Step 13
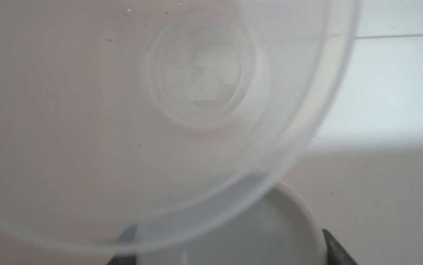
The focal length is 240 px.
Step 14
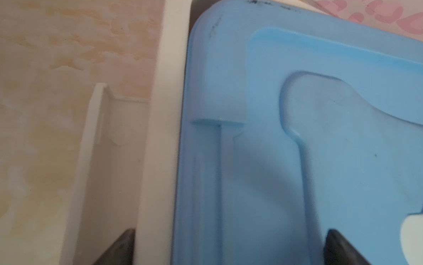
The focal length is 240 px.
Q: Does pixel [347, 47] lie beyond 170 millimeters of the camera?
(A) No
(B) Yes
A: A
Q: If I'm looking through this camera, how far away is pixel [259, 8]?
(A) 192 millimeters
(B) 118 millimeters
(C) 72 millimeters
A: B
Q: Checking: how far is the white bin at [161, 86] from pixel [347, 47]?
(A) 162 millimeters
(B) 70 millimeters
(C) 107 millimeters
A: C
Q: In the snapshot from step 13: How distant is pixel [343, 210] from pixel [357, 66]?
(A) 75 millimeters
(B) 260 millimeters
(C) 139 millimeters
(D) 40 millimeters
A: A
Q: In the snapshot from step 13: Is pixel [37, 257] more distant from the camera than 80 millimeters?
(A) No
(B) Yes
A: B
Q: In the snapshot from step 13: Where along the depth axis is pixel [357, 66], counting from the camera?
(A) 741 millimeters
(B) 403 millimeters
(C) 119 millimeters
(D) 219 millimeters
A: C
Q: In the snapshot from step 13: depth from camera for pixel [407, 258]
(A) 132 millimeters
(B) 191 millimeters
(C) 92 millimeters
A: A
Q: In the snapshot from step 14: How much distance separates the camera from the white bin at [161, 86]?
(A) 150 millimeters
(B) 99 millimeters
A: B
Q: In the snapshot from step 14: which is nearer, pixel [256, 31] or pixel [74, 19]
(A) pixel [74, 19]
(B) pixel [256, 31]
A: B
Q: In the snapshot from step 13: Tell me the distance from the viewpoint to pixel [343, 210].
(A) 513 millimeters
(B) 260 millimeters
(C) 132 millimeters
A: C
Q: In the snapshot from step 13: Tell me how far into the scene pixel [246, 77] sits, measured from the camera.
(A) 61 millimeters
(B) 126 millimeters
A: B
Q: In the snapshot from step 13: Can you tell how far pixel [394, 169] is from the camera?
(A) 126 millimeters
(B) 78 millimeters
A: A
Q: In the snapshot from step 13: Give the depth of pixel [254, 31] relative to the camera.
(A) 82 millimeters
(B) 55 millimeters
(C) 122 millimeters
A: C
